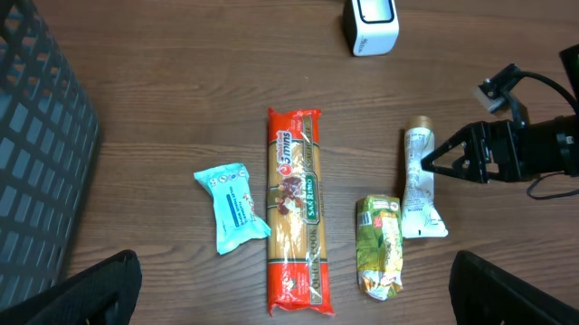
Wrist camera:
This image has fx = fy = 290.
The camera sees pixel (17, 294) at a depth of 275 millimetres.
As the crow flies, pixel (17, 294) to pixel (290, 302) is 281 millimetres.
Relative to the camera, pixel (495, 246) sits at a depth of 472 millimetres.
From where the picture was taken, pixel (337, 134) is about 520 millimetres away.
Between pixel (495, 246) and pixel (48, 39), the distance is 665 millimetres.
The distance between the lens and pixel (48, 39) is 305 millimetres.
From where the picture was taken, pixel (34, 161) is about 288 millimetres away.
